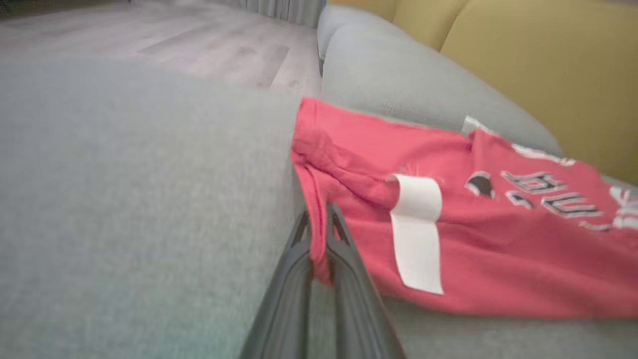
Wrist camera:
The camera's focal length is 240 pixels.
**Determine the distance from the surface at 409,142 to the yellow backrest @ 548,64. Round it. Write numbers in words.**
Eighty-three centimetres

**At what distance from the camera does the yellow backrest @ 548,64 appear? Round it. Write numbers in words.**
Seventy centimetres

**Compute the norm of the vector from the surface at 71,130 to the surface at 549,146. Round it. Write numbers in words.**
Eighty centimetres

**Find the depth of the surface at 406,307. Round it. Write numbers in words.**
Eleven centimetres

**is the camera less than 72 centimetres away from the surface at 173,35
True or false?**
False

